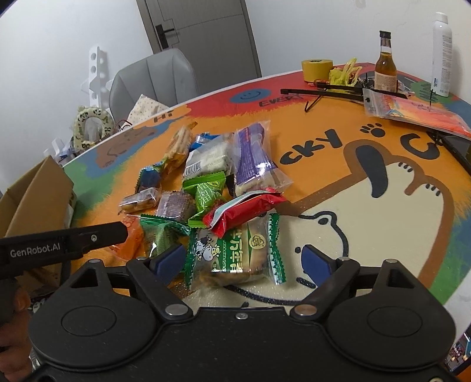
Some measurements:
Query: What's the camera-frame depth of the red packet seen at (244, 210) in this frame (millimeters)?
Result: 178mm
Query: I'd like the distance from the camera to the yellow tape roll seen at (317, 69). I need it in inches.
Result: 17.6in
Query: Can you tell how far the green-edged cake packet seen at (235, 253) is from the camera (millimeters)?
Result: 165mm
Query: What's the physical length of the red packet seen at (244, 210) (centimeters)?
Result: 6.3cm
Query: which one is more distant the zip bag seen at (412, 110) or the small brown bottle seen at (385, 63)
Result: The small brown bottle
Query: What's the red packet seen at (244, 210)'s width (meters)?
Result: 0.021m
